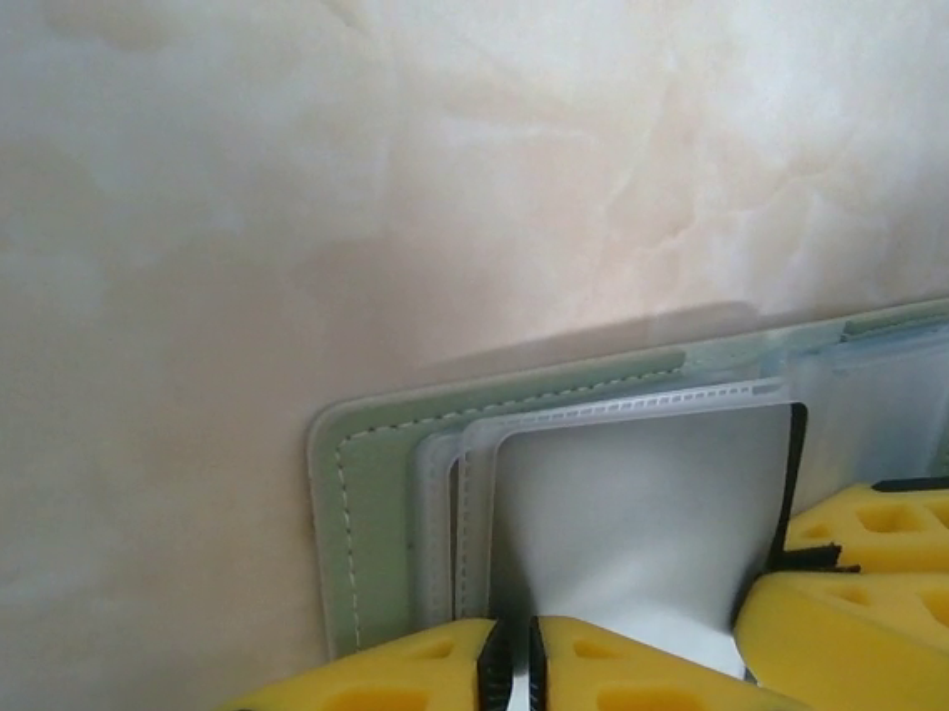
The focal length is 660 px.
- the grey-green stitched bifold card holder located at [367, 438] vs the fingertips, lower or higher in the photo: Higher.
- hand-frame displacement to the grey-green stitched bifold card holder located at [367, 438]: 0.017 m left / 0.034 m up / 0.000 m forward.
